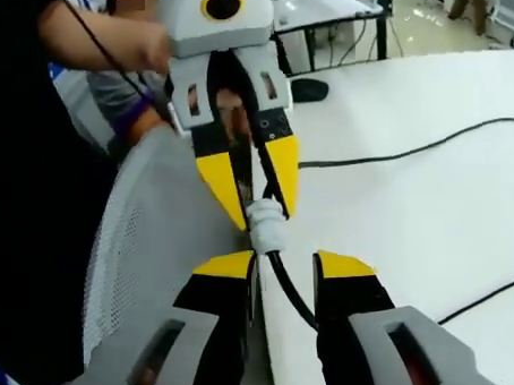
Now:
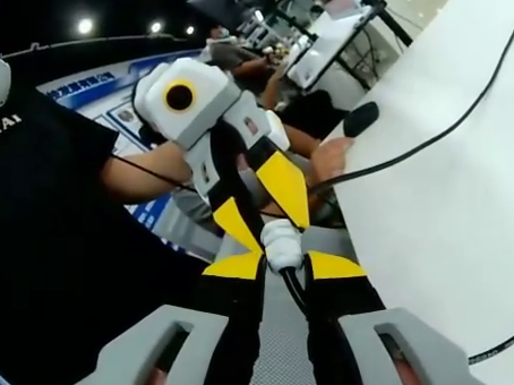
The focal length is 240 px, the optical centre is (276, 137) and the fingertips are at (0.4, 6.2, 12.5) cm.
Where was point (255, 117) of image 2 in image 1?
[275, 78]
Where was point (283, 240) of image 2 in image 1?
[277, 224]
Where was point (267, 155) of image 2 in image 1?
[281, 132]
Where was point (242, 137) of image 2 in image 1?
[255, 91]
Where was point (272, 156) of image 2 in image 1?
[287, 137]
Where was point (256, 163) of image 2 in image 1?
[264, 131]
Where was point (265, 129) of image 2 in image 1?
[284, 101]
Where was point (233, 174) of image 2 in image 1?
[217, 113]
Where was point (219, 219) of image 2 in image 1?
[202, 167]
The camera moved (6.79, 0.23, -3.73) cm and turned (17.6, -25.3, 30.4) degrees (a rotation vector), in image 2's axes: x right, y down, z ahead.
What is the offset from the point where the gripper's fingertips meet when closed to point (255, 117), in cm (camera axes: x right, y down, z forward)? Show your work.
Same point in image 1: (275, 78)
Lens distortion: small
With the camera's turn undone = (275, 78) rotated by (-17.6, 25.3, -30.4) degrees = (369, 129)
Parallax in x = 369 − 255 = 114 px
Pixels from centre = 369 − 276 = 93 px
Depth = (focal length × move right − pixels from centre × move ahead) ÷ parallax = (240 × 6.79 − 93 × (-3.73)) ÷ 114 = (1629.6 − (-346.89)) ÷ 114 = 1976.49 ÷ 114 = 17.3 cm
Right of the camera = (x − centre x) × depth ÷ focal length = (255 − 276) × 17.3 ÷ 240 = -1.5 cm
Down from the camera = (y − centre y) × depth ÷ focal length = (117 − 137) × 17.3 ÷ 240 = -1.4 cm
Offset = (right, down, depth) − fingertips = (-1.5, -1.4, 17.3) − (0.4, 6.2, 12.5) = (-1.9, -7.6, 4.8) cm
Between the fingers? no
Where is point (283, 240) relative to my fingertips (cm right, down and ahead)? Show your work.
Same point in image 1: (277, 224)
Lens distortion: small
With the camera's turn undone = (277, 224) rotated by (-17.6, 25.3, -30.4) degrees = (487, 291)
Parallax in x = 487 − 283 = 204 px
Pixels from centre = 487 − 276 = 211 px
Depth = (focal length × move right − pixels from centre × move ahead) ÷ parallax = (240 × 6.79 − 211 × (-3.73)) ÷ 204 = (1629.6 − (-787.03)) ÷ 204 = 2416.63 ÷ 204 = 11.8 cm
Right of the camera ≈ 0.4 cm
Down from the camera ≈ 5.5 cm
Offset = (right, down, depth) − fingertips = (0.4, 5.5, 11.8) − (0.4, 6.2, 12.5) = (0.0, -0.7, -0.7) cm
Between the fingers? yes
